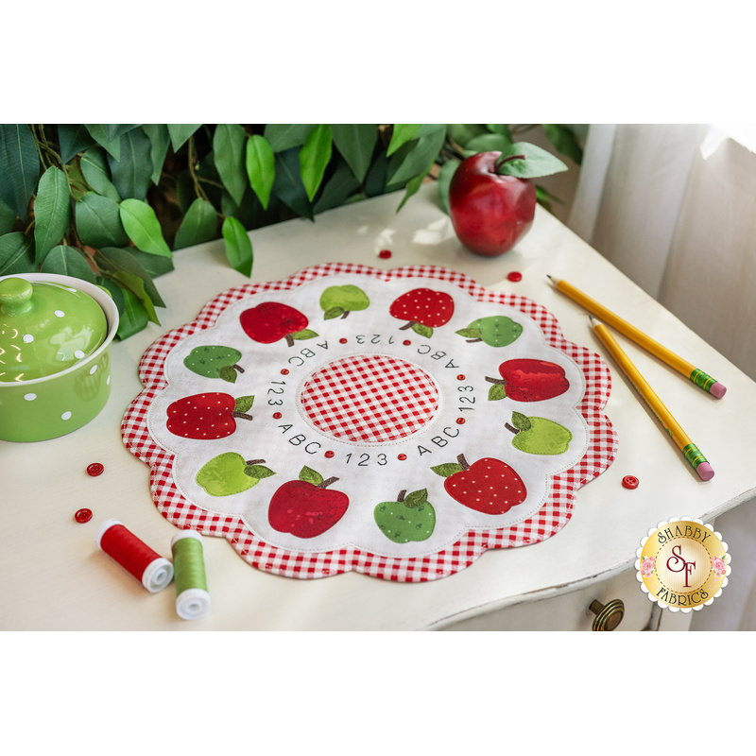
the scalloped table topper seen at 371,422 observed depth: 0.82 m
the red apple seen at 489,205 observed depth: 0.93 m
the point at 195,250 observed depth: 0.97 m
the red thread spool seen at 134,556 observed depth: 0.72 m
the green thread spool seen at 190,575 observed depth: 0.71 m
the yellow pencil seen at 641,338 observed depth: 0.88 m
